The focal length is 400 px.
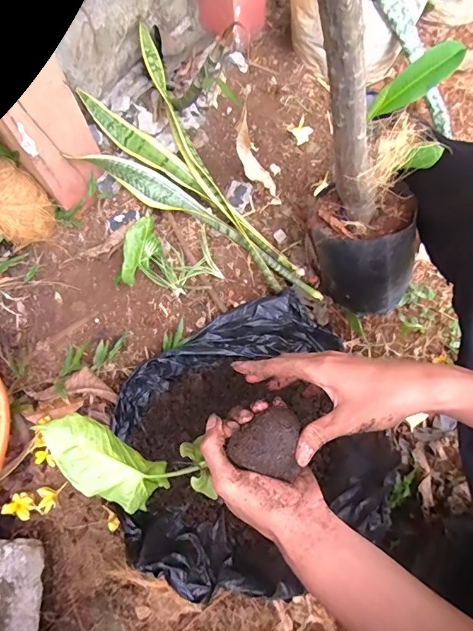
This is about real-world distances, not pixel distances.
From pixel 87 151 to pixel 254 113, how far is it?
34.4cm

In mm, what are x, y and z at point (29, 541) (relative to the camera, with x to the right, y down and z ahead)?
(-265, 288, 517)

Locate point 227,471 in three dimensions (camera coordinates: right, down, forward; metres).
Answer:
(-0.008, 0.129, 0.335)

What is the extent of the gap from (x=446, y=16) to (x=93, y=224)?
87.0 cm

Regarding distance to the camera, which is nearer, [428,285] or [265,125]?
[428,285]

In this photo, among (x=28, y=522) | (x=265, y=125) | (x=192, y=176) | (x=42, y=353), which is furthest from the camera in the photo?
(x=265, y=125)

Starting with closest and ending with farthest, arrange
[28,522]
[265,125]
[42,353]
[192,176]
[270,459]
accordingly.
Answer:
[270,459] < [28,522] < [42,353] < [192,176] < [265,125]

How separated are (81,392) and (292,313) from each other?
34.3 cm

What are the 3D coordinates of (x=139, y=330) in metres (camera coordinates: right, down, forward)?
(-0.163, 0.025, 0.675)

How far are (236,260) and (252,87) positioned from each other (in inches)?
15.60

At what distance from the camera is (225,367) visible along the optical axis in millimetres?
629

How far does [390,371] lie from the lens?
0.321 metres

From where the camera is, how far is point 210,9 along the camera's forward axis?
2.583 feet

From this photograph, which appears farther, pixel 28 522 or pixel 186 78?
pixel 186 78

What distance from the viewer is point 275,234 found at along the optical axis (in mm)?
727

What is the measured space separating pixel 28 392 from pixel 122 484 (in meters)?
0.320

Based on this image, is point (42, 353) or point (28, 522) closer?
point (28, 522)

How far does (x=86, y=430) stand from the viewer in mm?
387

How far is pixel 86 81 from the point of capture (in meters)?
0.710

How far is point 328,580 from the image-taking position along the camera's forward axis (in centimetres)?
30.9

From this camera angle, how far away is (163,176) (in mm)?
711

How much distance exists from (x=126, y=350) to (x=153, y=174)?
0.309m

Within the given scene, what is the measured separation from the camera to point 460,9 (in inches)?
33.95
